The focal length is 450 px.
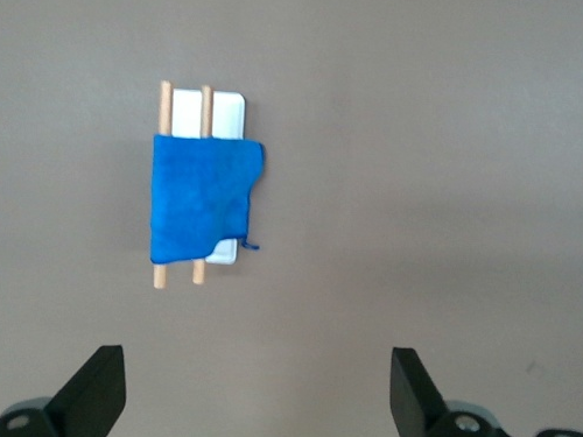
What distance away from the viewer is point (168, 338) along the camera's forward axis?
2.257 feet

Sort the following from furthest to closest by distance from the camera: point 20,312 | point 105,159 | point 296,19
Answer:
point 20,312 → point 105,159 → point 296,19

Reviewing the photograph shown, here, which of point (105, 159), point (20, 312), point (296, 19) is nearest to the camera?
point (296, 19)

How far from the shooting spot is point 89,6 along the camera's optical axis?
0.612 metres

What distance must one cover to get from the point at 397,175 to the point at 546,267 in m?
0.254

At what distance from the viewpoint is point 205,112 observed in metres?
0.527

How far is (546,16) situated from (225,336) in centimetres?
63.4

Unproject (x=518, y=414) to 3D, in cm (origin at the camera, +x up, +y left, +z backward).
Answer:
(-29.4, -34.1, -68.8)

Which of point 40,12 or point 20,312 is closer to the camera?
point 40,12

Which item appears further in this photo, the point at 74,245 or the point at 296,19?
the point at 74,245

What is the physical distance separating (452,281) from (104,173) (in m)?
0.530

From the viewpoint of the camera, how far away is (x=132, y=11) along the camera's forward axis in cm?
61.2

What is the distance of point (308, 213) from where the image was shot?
651 millimetres

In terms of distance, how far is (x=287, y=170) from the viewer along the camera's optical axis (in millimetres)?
642

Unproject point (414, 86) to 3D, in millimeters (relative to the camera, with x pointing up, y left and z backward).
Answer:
(181, -169, -616)

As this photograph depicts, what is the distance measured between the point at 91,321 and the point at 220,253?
9.09 inches

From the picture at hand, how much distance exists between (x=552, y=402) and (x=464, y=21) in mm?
569

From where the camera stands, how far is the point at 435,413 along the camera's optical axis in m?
0.117

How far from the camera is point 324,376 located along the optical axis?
2.259ft

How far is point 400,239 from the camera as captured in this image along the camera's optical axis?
651mm

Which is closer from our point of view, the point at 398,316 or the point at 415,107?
the point at 415,107

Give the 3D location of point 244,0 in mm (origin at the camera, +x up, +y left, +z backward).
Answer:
(298, 65, -605)

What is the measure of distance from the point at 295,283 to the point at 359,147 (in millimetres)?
218
